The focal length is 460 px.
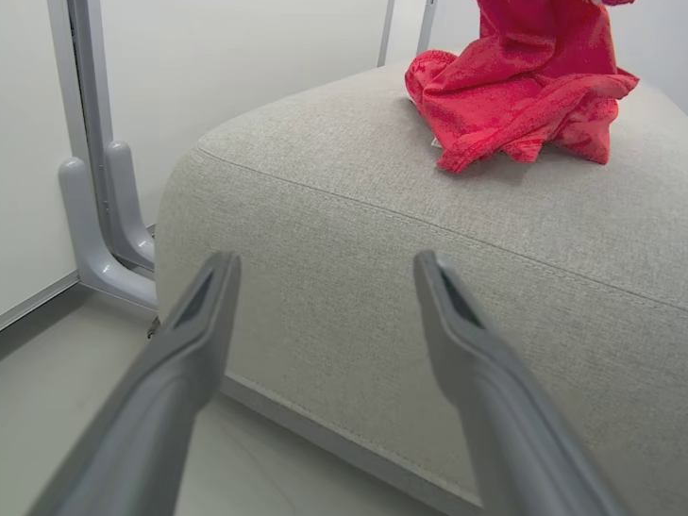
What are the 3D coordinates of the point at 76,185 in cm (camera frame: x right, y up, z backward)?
(-34.9, 9.5, -58.9)

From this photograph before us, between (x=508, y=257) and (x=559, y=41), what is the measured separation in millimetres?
188

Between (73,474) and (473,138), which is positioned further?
(473,138)

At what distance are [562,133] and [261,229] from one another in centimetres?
26.3

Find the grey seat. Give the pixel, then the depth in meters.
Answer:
(585,283), 0.299 meters

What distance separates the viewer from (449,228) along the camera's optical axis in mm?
329

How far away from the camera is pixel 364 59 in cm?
133.9

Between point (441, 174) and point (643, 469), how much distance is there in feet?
0.80

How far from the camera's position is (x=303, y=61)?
1029 mm

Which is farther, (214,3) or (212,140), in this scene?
(214,3)

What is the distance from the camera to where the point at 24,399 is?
21.95 inches

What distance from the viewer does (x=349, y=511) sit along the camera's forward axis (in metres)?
0.50

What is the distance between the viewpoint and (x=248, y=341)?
0.43 m

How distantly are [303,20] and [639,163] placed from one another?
2.595ft

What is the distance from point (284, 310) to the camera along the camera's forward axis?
1.291ft

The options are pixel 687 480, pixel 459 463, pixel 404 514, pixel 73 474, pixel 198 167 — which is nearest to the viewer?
pixel 73 474

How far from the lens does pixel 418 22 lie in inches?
54.23

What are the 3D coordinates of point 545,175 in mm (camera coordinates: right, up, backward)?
(161, 66, -367)
